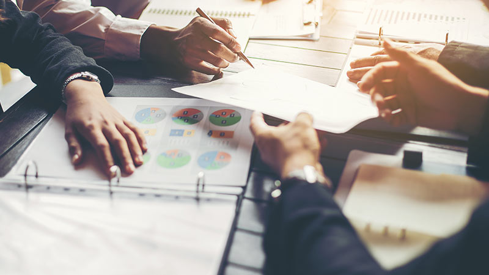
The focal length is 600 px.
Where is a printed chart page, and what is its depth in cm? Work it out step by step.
Location: (167, 141)
Edges: (22, 156), (251, 139)
Size in the image = sqrt((251 - 22)^2 + (156 - 139)^2) = 230 px
Actual size: about 29.6 cm
Distance from the camera = focal length * actual size / size in the image = 600 * 29.6 / 230 = 77.2 cm
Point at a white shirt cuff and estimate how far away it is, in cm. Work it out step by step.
Location: (125, 38)
Edges: (111, 58), (137, 19)
Size in the image = sqrt((137 - 111)^2 + (58 - 19)^2) = 47 px
Actual size: about 7.7 cm
Distance from the camera = focal length * actual size / size in the image = 600 * 7.7 / 47 = 98.3 cm
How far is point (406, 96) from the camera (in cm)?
80.2
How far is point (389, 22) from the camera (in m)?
1.072
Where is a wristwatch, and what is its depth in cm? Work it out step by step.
Location: (301, 176)
Edges: (270, 194), (321, 173)
Size in the image = sqrt((321 - 270)^2 + (194 - 173)^2) = 55 px
Actual size: about 6.0 cm
Distance from the camera = focal length * actual size / size in the image = 600 * 6.0 / 55 = 65.5 cm
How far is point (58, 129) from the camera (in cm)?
80.6
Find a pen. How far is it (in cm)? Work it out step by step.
Location: (210, 19)
Edges: (197, 8), (253, 68)
Size in the image = sqrt((253 - 197)^2 + (68 - 8)^2) = 82 px
Actual size: about 12.8 cm
Distance from the camera = focal length * actual size / size in the image = 600 * 12.8 / 82 = 93.7 cm
